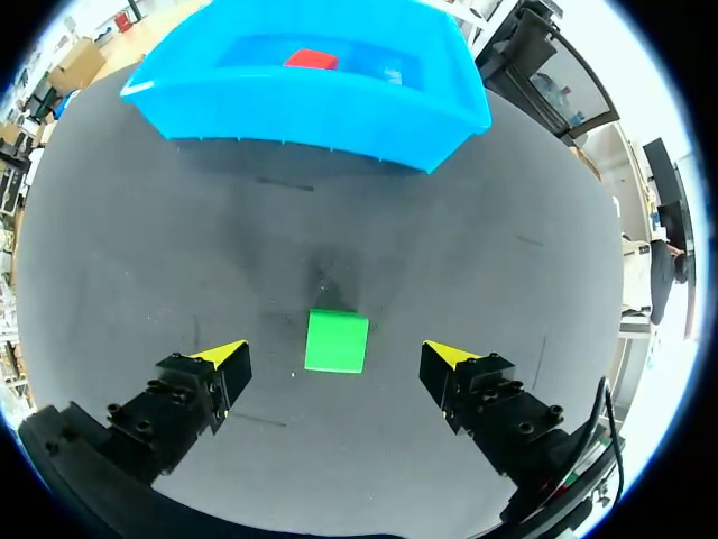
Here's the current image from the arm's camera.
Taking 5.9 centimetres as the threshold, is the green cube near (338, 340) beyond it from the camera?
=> Yes.
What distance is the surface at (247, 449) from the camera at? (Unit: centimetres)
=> Approximately 12.0 centimetres.
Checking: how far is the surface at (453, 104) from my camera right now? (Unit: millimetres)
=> Approximately 84 millimetres.
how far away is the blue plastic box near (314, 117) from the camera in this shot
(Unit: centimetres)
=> Approximately 11.6 centimetres.
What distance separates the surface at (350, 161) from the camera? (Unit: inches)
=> Approximately 5.8 inches.
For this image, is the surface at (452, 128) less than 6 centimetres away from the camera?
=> No.
